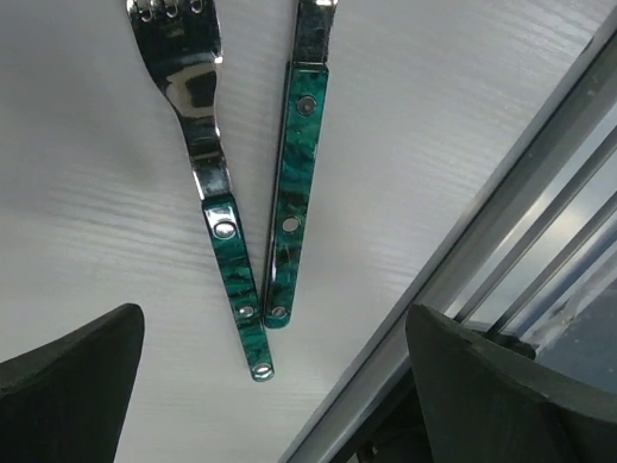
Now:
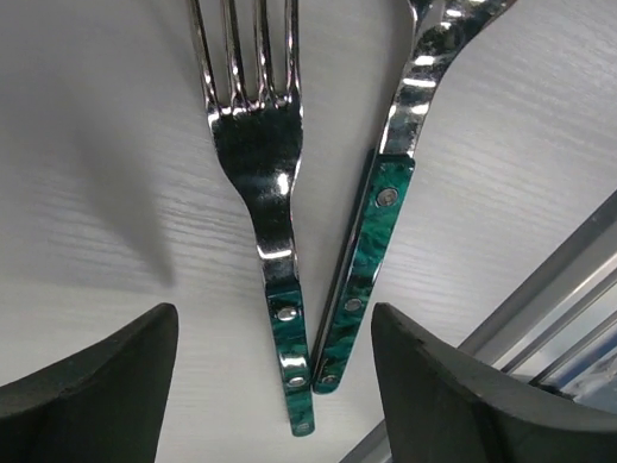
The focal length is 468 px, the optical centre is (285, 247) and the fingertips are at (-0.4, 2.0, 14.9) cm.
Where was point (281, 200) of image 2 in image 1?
[206, 107]
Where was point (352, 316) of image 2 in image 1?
[291, 237]
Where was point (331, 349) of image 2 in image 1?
[276, 276]
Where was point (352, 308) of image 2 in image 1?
[290, 229]
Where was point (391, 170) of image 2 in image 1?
[307, 78]
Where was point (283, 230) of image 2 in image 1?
[211, 141]
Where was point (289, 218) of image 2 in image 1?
[215, 129]
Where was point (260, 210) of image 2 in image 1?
[189, 119]
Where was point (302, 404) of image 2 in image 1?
[257, 340]
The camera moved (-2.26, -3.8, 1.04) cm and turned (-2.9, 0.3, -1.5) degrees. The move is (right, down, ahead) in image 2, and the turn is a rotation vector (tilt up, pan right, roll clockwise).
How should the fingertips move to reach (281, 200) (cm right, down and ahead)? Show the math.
Match in image 1: (206, 107)
Lens distortion: small
Corrected for the turn = (206, 107) rotated by (2.9, -0.3, 1.5) degrees = (206, 79)
Disparity in y = 79 − 200 = -121 px
Pixels from centre = 79 − 247 = -168 px
Depth = (focal length × move down − pixels from centre × move ahead) ÷ disparity = (468 × (-3.8) − (-168) × 1.04) ÷ (-121) = (-1778.4 − (-174.72)) ÷ (-121) = -1603.68 ÷ (-121) = 13.3 cm
Right of the camera = (x − centre x) × depth ÷ focal length = (281 − 285) × 13.3 ÷ 468 = -0.1 cm
Down from the camera = (y − centre y) × depth ÷ focal length = (200 − 247) × 13.3 ÷ 468 = -1.3 cm
From the fingertips = (right, down, depth) − fingertips = (-0.1, -1.3, 13.3) − (-0.4, 2.0, 14.9) = (0.3, -3.3, -1.6) cm
Between the fingers? no
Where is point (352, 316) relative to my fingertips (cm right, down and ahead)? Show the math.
Match in image 1: (291, 237)
Lens distortion: small
Corrected for the turn = (291, 237) rotated by (2.9, -0.3, 1.5) degrees = (289, 213)
Disparity in y = 213 − 316 = -103 px
Pixels from centre = 213 − 247 = -34 px
Depth = (focal length × move down − pixels from centre × move ahead) ÷ disparity = (468 × (-3.8) − (-34) × 1.04) ÷ (-103) = (-1778.4 − (-35.36)) ÷ (-103) = -1743.04 ÷ (-103) = 16.9 cm
Right of the camera = (x − centre x) × depth ÷ focal length = (352 − 285) × 16.9 ÷ 468 = 2.4 cm
Down from the camera = (y − centre y) × depth ÷ focal length = (316 − 247) × 16.9 ÷ 468 = 2.5 cm
From the fingertips = (right, down, depth) − fingertips = (2.4, 2.5, 16.9) − (-0.4, 2.0, 14.9) = (2.8, 0.5, 2.0) cm
Between the fingers? maybe
